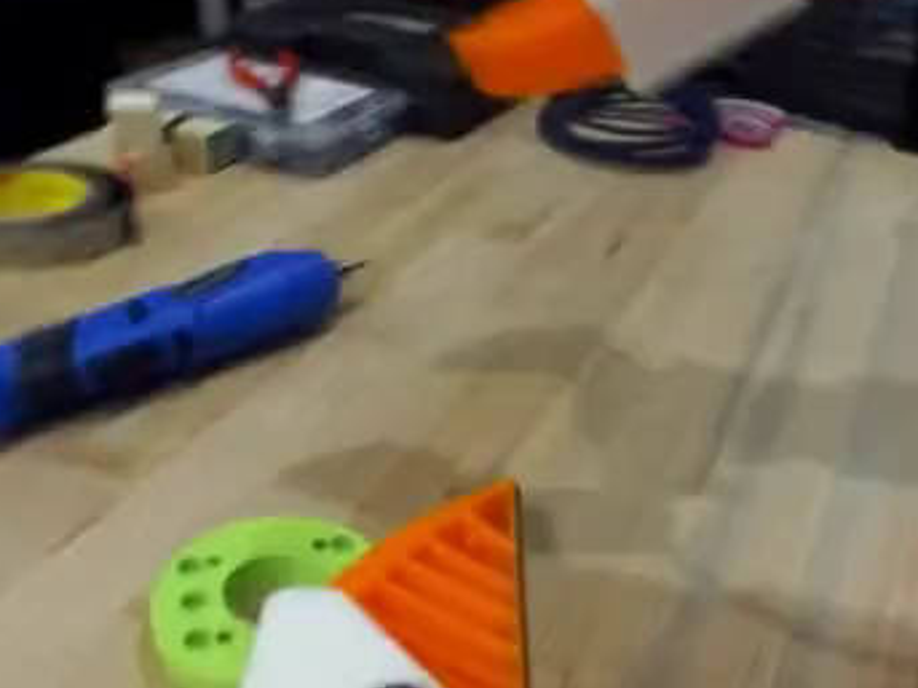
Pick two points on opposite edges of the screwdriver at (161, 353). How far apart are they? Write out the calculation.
Physical size ≈ 4.6 cm
Endpoints: (141, 294), (173, 385)
Size in the image = √((173 - 141)² + (385 - 294)²) = 96 px
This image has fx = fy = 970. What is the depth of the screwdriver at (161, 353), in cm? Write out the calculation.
Distance = focal length · physical size / size in the image = 970 · 4.6 / 96 = 46.5 cm
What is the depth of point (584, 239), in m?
0.68
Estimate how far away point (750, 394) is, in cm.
53.7
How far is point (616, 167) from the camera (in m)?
0.79
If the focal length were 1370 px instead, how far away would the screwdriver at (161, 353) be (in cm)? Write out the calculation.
Distance = focal length · physical size / size in the image = 1370 · 4.6 / 96 = 65.6 cm
